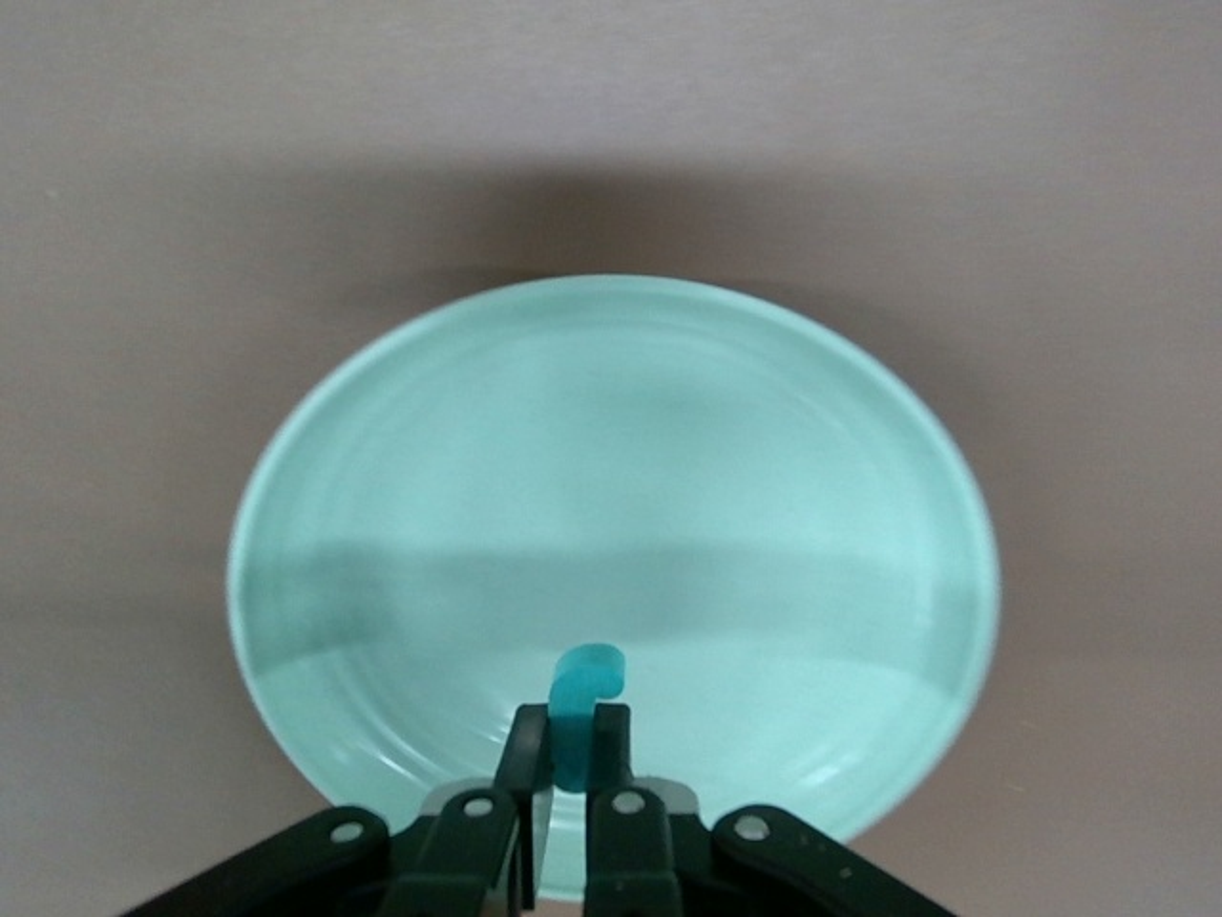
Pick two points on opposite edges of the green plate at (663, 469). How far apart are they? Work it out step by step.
Physical size ≈ 19.0 cm
Opposite edges: (232, 544), (995, 563)
Size in pixels = √((995 - 232)² + (563 - 544)²) = 763 px
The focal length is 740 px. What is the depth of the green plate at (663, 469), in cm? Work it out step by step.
Distance from the camera = focal length · physical size / size in pixels = 740 · 19.0 / 763 = 18.4 cm
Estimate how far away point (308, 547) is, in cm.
19.5
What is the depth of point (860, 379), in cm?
17.0
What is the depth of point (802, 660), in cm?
22.0
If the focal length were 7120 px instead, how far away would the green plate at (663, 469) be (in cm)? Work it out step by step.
Distance from the camera = focal length · physical size / size in pixels = 7120 · 19.0 / 763 = 177.3 cm
